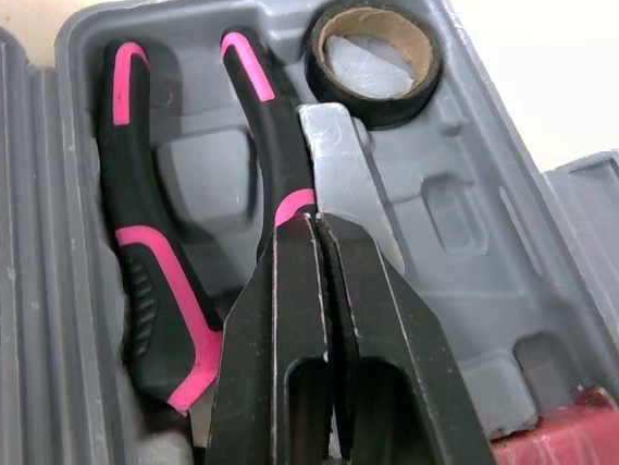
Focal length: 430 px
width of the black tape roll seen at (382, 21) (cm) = 4
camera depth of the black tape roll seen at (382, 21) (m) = 0.13
